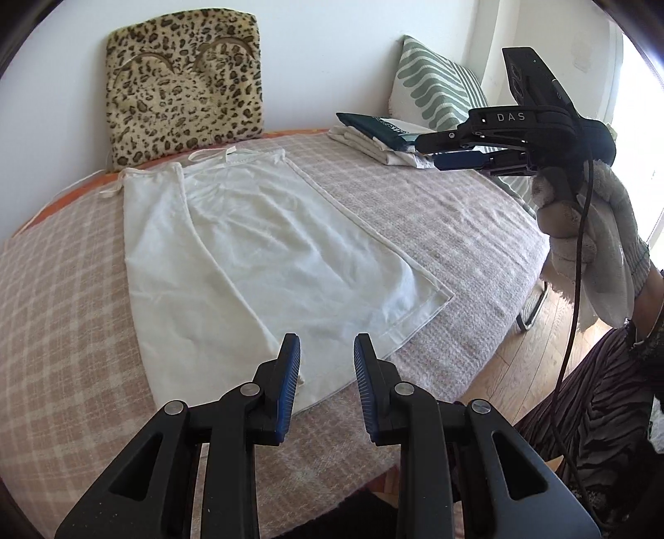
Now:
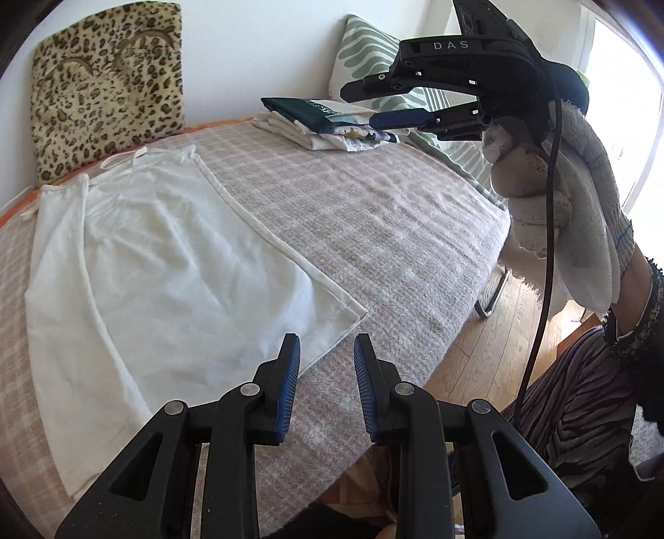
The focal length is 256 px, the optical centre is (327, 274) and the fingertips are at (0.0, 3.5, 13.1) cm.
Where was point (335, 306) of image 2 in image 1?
[431, 288]
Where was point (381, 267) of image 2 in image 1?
[457, 265]
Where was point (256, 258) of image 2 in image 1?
[366, 248]
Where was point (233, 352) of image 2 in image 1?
[363, 316]
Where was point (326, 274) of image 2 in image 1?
[421, 265]
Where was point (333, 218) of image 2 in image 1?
[417, 224]
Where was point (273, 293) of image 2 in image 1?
[385, 275]
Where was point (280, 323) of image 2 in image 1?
[396, 297]
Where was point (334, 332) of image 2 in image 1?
[432, 307]
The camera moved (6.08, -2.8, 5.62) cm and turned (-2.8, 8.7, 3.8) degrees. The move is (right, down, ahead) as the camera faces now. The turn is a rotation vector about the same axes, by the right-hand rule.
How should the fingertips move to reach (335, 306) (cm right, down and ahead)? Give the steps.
Same point in image 1: (431, 288)
Lens distortion: too large to triangulate
Depth by eye: about 19.9 cm
Right of the camera = (x - centre x) * depth / focal length = (335 - 327) * 19.9 / 256 = 0.6 cm
Down from the camera = (y - centre y) * depth / focal length = (306 - 274) * 19.9 / 256 = 2.5 cm
From the fingertips = (right, down, depth) - fingertips = (0.6, 2.5, 19.9) - (0.0, 3.5, 13.1) = (0.6, -1.0, 6.8) cm
Between the fingers? no
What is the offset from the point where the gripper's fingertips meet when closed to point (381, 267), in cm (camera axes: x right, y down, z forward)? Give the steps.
Same point in image 1: (457, 265)
Lens distortion: too large to triangulate
Depth by eye: about 24.8 cm
Right of the camera = (x - centre x) * depth / focal length = (381 - 327) * 24.8 / 256 = 5.2 cm
Down from the camera = (y - centre y) * depth / focal length = (267 - 274) * 24.8 / 256 = -0.7 cm
From the fingertips = (right, down, depth) - fingertips = (5.2, -0.7, 24.8) - (0.0, 3.5, 13.1) = (5.2, -4.2, 11.7) cm
Between the fingers? no
